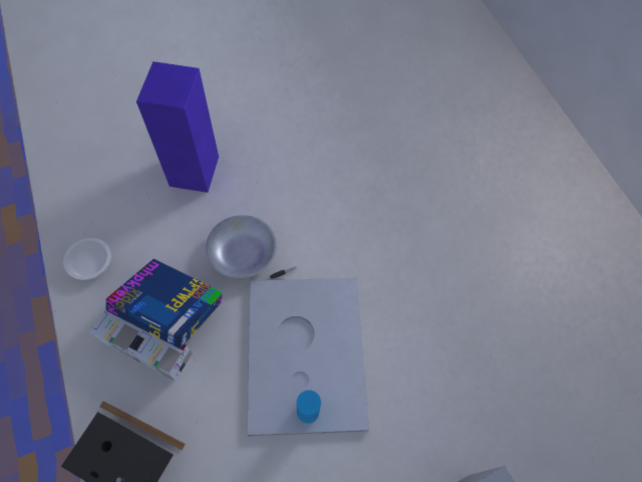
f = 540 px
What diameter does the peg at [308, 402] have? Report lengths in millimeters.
29
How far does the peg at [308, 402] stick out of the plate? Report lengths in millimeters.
60
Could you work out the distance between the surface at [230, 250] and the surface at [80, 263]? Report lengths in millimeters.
212
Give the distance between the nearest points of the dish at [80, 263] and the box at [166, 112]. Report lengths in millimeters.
130
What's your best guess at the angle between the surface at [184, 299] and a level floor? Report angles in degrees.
27
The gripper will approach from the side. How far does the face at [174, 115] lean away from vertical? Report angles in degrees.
0
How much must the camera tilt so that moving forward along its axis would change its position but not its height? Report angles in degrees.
63
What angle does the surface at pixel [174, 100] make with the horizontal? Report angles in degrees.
1
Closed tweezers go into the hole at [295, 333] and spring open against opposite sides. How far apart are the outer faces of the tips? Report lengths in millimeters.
50
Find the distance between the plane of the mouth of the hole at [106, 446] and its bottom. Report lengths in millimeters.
19
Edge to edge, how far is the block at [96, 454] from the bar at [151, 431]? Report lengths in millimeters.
6
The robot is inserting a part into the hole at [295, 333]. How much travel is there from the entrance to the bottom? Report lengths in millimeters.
7
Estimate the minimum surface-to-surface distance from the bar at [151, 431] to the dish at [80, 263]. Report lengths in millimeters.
169
